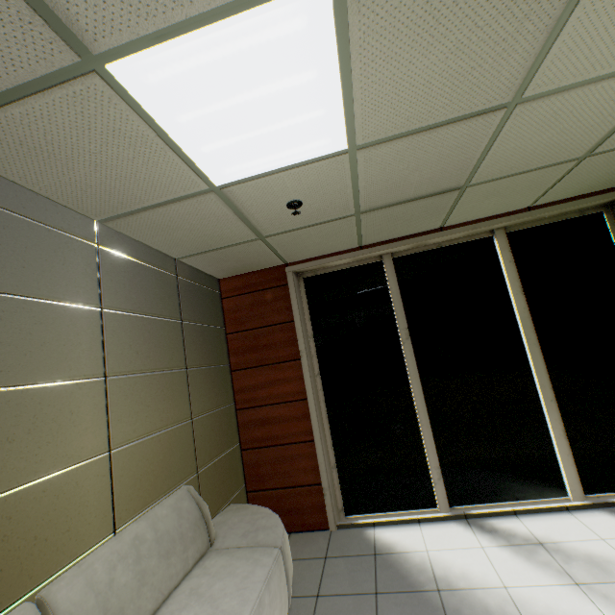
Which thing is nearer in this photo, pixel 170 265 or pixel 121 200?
pixel 121 200

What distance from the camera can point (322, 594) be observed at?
2646 mm

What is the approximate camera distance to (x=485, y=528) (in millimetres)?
3131

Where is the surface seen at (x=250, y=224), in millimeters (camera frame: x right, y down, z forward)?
(-535, -778, 2877)

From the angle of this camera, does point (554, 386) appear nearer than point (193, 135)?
No

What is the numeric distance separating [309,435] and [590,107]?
153 inches

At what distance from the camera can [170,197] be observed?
2225mm

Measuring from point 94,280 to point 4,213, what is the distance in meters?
0.63

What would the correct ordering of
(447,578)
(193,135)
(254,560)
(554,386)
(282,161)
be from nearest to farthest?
(193,135) < (282,161) < (254,560) < (447,578) < (554,386)

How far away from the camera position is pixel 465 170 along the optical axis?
2.57 meters

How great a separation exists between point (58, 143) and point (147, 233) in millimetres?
1100

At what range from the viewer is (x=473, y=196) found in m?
3.09

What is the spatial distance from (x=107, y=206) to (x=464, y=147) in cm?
262

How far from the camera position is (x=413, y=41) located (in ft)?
4.55

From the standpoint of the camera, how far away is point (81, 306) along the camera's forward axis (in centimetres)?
211

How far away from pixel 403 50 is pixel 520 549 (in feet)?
12.8

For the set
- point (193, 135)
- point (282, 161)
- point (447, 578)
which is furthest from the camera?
point (447, 578)

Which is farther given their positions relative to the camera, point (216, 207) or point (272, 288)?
point (272, 288)

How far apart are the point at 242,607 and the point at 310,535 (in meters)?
1.96

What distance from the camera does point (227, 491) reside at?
3.44 m

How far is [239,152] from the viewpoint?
74.5 inches

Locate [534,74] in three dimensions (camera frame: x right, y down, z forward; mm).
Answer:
(1257, -1288, 1700)

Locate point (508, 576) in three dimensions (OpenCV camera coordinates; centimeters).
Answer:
(163, 218, 249)
